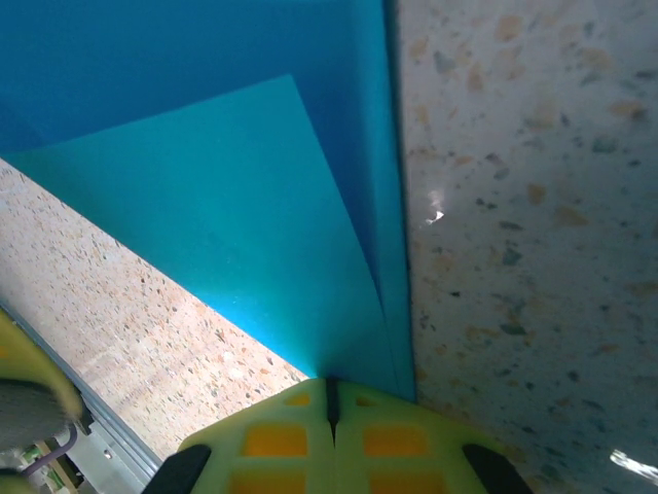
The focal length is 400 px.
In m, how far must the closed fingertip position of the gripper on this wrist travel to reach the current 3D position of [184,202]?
0.06

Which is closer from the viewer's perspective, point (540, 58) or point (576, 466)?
point (540, 58)

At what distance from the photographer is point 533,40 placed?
0.04 meters

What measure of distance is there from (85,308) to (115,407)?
0.11m

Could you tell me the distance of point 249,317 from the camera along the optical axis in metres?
0.10

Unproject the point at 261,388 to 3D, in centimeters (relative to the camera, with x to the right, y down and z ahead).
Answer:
(-2.0, 4.0, 11.8)

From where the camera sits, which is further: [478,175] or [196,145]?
[196,145]

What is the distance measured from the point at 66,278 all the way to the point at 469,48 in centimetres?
22.0

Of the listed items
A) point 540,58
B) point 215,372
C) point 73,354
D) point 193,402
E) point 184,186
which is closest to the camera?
point 540,58

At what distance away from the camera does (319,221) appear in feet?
0.23

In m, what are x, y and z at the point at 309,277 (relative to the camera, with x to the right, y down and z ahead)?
(-0.004, 0.005, 0.078)

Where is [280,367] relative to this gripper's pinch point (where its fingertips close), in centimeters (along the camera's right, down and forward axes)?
(-1.5, -0.4, 1.3)

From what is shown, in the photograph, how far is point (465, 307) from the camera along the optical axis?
0.06m

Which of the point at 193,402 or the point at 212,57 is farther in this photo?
the point at 193,402

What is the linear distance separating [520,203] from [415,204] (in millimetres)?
14

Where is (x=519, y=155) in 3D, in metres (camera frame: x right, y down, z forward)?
(0.022, -0.011, 0.047)

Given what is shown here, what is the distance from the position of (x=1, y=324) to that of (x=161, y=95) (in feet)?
0.17

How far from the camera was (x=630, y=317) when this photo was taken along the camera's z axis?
4.7 centimetres

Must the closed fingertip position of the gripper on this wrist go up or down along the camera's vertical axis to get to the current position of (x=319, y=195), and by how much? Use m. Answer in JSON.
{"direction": "up", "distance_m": 0.044}

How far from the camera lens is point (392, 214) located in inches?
2.39

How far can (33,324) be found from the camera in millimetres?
343

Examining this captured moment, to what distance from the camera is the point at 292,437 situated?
0.07 meters

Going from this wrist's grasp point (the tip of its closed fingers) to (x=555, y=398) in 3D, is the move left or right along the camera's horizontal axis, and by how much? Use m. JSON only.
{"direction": "right", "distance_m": 0.032}

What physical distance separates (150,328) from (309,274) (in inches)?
4.17

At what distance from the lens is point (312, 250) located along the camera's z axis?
73mm

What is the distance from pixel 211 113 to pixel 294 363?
0.06 meters

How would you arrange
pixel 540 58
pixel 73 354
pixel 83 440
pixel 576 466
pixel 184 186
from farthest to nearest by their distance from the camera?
pixel 83 440 > pixel 73 354 > pixel 184 186 > pixel 576 466 > pixel 540 58
